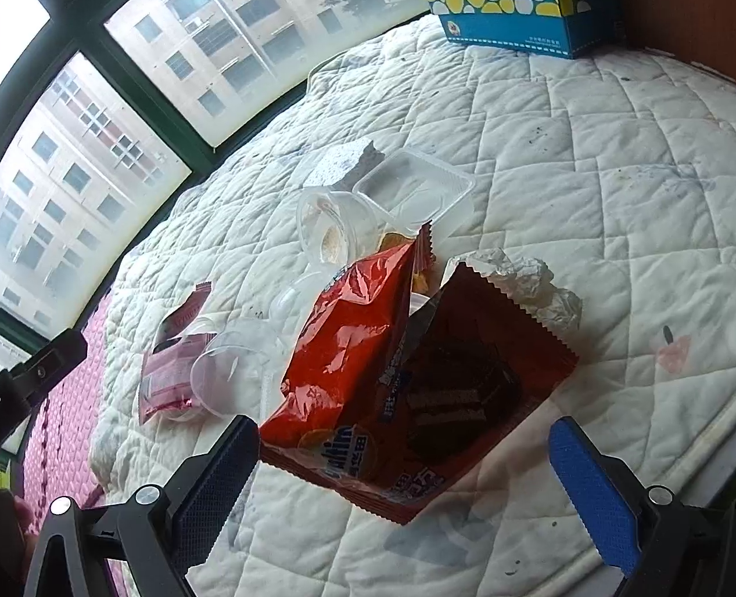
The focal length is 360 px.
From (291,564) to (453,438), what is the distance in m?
0.13

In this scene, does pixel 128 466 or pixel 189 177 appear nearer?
pixel 128 466

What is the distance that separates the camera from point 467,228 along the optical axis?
0.748 feet

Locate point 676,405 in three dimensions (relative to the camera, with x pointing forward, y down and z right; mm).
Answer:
(111, 47, 138)

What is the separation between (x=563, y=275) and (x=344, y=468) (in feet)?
0.49

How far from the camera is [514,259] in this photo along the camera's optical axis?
19.8cm

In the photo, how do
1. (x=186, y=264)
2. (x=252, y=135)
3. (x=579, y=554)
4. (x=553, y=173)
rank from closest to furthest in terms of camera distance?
1. (x=579, y=554)
2. (x=553, y=173)
3. (x=186, y=264)
4. (x=252, y=135)

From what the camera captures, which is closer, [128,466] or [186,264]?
[128,466]

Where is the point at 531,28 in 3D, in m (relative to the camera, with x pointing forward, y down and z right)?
(0.286, -0.310, 0.172)

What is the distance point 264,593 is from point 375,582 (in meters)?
0.08

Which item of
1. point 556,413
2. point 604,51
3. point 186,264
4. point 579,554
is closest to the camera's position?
point 579,554

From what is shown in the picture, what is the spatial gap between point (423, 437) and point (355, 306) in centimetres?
5.5

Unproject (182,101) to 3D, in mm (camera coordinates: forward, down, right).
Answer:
(529, -367, -353)

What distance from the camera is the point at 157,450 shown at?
27.4cm

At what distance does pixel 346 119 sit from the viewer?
42.3 centimetres

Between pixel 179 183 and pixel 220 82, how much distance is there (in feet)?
0.69

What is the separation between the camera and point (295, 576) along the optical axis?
157mm

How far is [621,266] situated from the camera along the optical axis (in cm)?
15.9

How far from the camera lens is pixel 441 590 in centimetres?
12.1

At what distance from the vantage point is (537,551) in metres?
0.11

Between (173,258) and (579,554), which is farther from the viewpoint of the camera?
(173,258)

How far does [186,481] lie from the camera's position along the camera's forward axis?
0.07 m

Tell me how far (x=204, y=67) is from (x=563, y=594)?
31.33 inches
